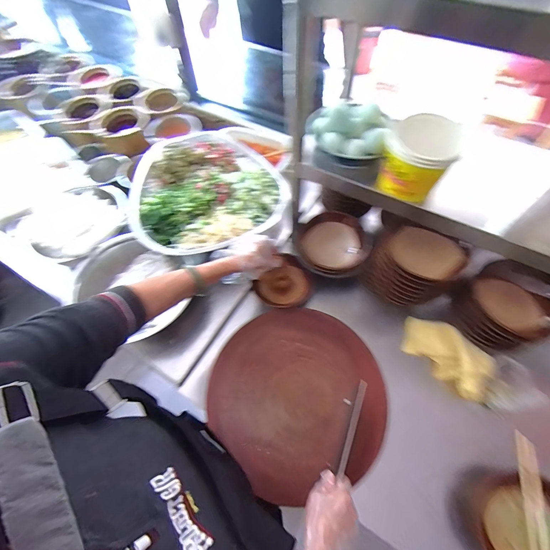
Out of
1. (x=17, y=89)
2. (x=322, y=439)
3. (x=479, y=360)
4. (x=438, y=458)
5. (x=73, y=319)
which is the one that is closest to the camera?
(x=73, y=319)

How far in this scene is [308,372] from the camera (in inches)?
24.98

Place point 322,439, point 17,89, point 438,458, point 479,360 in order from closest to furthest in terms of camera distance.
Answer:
point 322,439, point 479,360, point 438,458, point 17,89

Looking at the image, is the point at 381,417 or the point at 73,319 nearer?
the point at 73,319

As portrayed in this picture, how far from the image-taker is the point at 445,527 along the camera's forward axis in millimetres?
641

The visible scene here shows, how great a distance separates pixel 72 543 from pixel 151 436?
5.38 inches

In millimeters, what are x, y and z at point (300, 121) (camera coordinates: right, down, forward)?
(50, -304, 550)

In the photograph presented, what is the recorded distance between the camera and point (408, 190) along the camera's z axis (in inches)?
20.27

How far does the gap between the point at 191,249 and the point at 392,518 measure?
845 mm

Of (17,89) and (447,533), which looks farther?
(17,89)

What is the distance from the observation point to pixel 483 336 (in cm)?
64.5

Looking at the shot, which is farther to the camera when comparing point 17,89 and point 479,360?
point 17,89

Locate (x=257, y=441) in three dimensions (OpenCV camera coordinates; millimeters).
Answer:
(-35, 340, 567)

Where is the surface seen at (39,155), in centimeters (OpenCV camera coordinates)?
(-81.3, -41.3, 96.1)

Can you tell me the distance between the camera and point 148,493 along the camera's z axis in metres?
0.218

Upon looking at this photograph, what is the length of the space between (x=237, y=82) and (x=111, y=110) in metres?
0.695

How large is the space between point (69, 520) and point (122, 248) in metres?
0.711

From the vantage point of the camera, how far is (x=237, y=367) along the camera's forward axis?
0.631 m

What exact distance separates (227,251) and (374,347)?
60.1 cm

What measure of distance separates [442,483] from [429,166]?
0.756 metres

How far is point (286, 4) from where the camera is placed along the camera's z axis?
0.392 m

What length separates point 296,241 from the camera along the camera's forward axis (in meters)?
0.788

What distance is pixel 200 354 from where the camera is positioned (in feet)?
2.312
